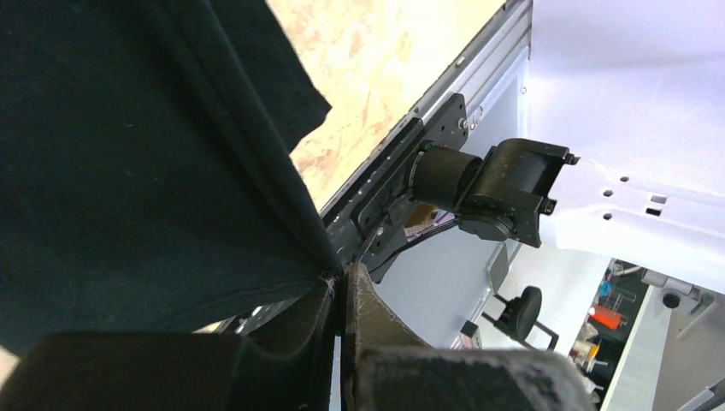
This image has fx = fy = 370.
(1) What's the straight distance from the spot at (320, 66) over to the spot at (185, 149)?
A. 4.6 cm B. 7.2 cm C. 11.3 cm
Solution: C. 11.3 cm
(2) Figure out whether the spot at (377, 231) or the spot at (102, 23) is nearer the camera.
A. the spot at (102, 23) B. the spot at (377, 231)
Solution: A. the spot at (102, 23)
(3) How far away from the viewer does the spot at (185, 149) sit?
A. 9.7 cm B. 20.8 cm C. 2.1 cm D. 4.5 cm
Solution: B. 20.8 cm
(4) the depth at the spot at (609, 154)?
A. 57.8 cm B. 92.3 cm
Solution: A. 57.8 cm
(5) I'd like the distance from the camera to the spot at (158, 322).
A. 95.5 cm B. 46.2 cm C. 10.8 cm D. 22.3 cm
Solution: D. 22.3 cm
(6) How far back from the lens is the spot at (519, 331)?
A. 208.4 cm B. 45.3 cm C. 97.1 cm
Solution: A. 208.4 cm
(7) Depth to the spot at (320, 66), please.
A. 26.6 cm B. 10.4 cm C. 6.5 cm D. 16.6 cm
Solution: A. 26.6 cm
